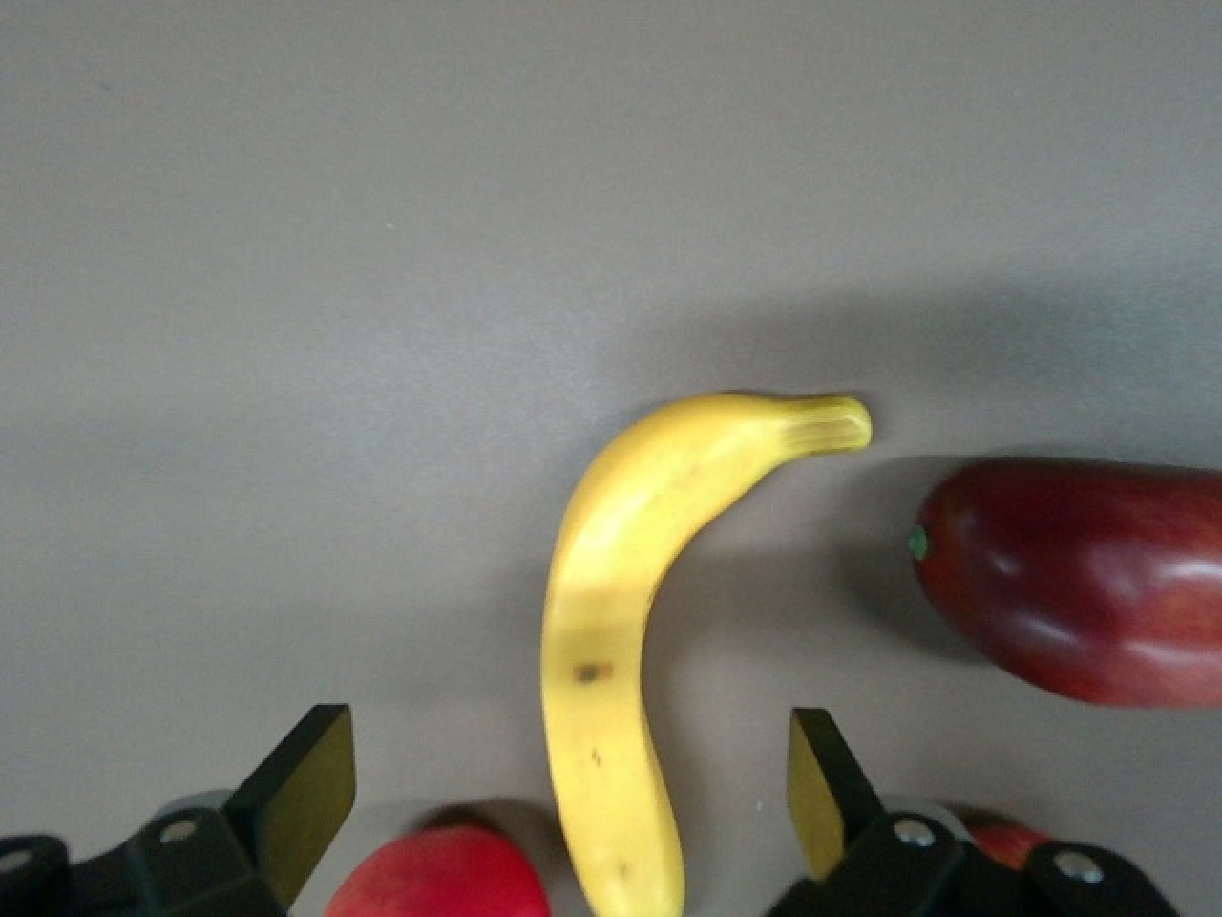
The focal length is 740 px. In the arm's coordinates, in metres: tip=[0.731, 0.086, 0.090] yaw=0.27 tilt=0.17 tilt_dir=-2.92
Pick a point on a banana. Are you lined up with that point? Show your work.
Banana: at (611, 669)
Going straight down, the gripper lands at: (614, 661)
Offset right in the image: about -0.001 m
Offset up in the image: about -0.003 m
Image right, in the arm's axes = (cos(yaw), sin(yaw)) = (cos(0.27), sin(0.27)) = (0.964, 0.267)
Image up, in the arm's axes = (-sin(yaw), cos(yaw)) = (-0.267, 0.964)
Move = offset right * image right + offset up * image up = -0.001 * (0.964, 0.267) + (-0.003) * (-0.267, 0.964) = (0.000, -0.003) m
New position = tip + move = (0.731, 0.086) + (0.000, -0.003) = (0.731, 0.083) m
Distance to move = sqrt(0.000^2 + (-0.003)^2) = 0.003 m
Lined up (within 0.02 m)? 0.003 < 0.02, so yes
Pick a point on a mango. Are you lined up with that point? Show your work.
Mango: at (1089, 583)
Going straight down, the gripper lands at: (614, 661)
Offset right in the image: about 0.119 m
Offset up in the image: about 0.030 m
Image right, in the arm's axes = (cos(yaw), sin(yaw)) = (cos(0.27), sin(0.27)) = (0.964, 0.267)
Image up, in the arm's axes = (-sin(yaw), cos(yaw)) = (-0.267, 0.964)
Move = offset right * image right + offset up * image up = 0.119 * (0.964, 0.267) + 0.030 * (-0.267, 0.964) = (0.107, 0.061) m
New position = tip + move = (0.731, 0.086) + (0.107, 0.061) = (0.838, 0.147) m
Distance to move = sqrt(0.107^2 + 0.061^2) = 0.123 m
Lined up (within 0.02 m)? 0.123 >= 0.02, so no
